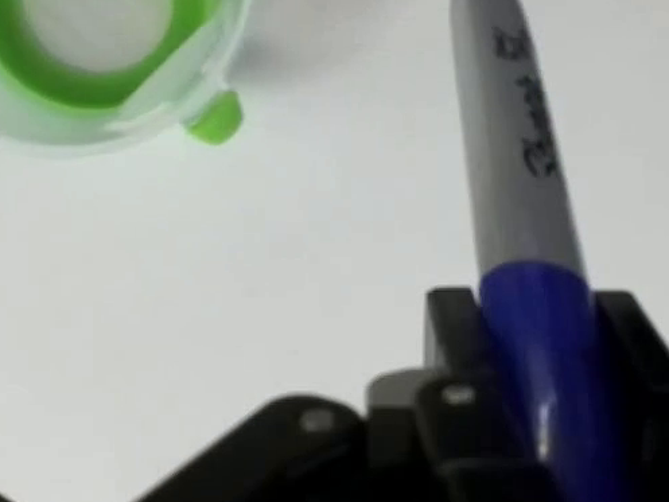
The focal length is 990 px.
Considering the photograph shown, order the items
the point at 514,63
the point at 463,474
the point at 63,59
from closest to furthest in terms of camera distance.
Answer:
1. the point at 463,474
2. the point at 514,63
3. the point at 63,59

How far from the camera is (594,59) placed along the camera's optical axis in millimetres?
315

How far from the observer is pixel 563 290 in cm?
15.8

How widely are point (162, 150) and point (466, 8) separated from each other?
0.409 feet

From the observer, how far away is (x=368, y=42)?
30.7 cm

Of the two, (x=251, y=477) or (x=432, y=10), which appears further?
(x=432, y=10)

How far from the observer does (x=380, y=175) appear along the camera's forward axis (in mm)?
312

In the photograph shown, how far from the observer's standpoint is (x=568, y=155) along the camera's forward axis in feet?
1.04

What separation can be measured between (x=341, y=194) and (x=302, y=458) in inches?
8.00

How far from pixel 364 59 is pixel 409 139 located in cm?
2.9

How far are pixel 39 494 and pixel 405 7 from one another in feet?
0.62

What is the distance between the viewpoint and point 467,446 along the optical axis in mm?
116

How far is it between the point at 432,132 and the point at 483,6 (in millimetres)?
105

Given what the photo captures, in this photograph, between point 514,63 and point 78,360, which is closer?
point 514,63

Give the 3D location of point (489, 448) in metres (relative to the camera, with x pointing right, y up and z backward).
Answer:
(0.018, -0.023, -0.115)

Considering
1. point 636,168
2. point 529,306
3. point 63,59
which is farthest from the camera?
point 636,168

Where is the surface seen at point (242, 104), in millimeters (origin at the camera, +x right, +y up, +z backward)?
(-28, 45, -304)

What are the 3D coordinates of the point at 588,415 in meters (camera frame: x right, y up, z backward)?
(0.037, -0.024, -0.143)

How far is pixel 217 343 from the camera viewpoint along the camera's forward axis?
312mm

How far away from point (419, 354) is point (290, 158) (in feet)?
0.25

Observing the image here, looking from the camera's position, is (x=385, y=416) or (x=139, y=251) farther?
(x=139, y=251)

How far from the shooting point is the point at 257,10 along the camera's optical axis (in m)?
0.30

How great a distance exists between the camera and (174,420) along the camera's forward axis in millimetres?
313
